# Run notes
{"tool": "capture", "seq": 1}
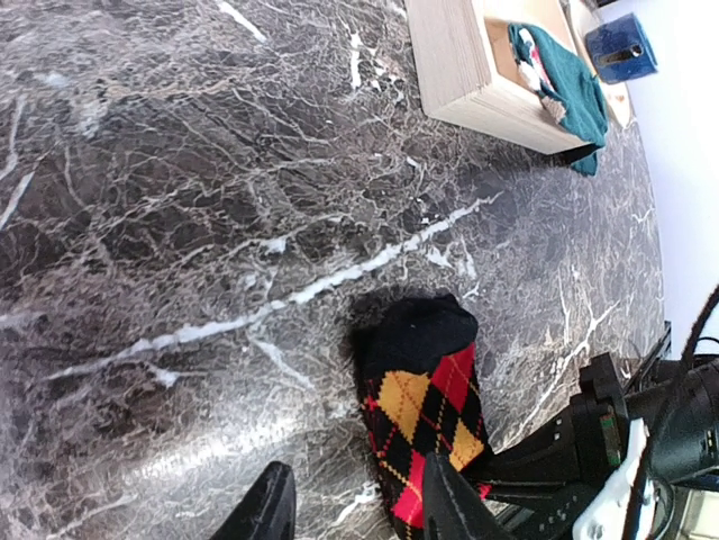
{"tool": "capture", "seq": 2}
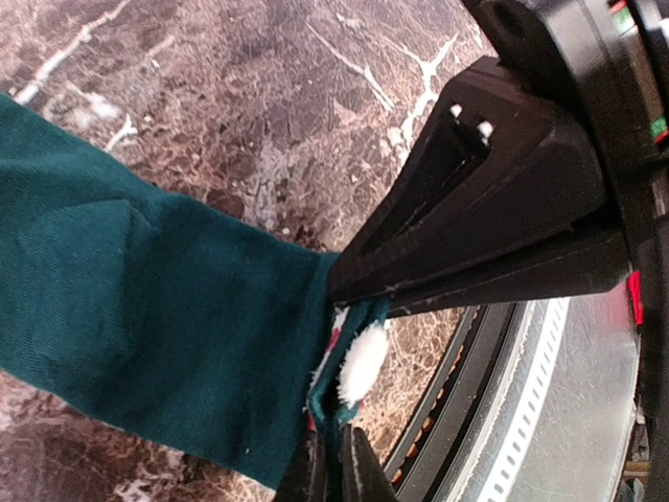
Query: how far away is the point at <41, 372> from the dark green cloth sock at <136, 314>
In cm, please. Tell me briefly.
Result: That's roughly 3.7cm.
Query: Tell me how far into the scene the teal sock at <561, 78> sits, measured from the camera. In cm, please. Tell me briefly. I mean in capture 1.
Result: About 20.9cm.
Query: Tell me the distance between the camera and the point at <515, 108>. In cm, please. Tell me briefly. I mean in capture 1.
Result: Approximately 20.5cm.
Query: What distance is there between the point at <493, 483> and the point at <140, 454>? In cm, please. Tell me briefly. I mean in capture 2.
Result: It comes to 20.9cm.
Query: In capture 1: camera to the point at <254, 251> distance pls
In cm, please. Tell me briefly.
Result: 15.7cm.
